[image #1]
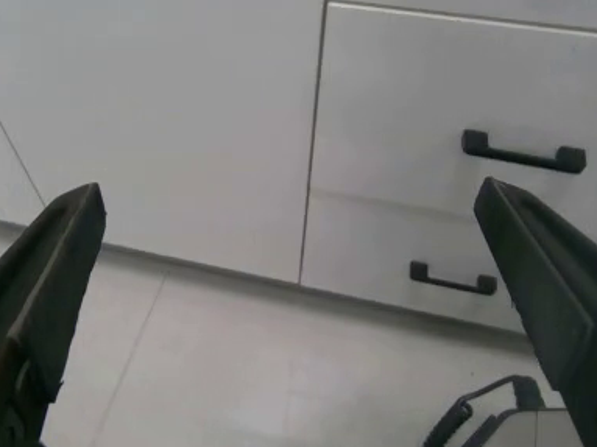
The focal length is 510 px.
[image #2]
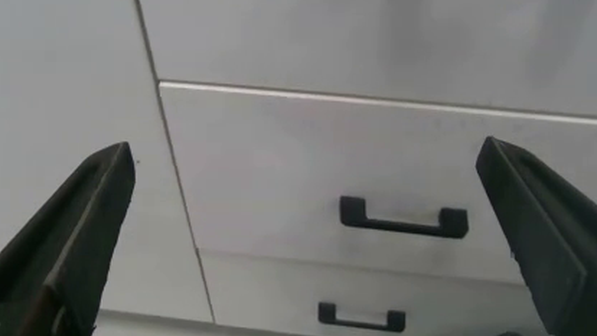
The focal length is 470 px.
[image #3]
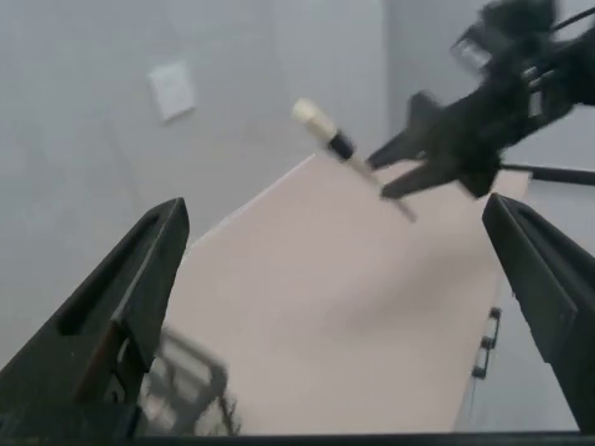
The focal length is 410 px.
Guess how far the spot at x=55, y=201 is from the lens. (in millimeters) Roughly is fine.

603 millimetres

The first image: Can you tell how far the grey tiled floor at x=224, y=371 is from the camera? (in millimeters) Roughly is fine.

697 millimetres

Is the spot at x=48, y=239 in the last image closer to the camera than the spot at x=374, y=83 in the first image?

no

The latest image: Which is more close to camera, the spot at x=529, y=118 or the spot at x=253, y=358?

the spot at x=529, y=118

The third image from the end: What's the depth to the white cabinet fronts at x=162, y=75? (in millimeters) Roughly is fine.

462 millimetres

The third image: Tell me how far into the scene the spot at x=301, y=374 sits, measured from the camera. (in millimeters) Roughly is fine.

535 millimetres

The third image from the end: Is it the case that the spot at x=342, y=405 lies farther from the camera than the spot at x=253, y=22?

yes

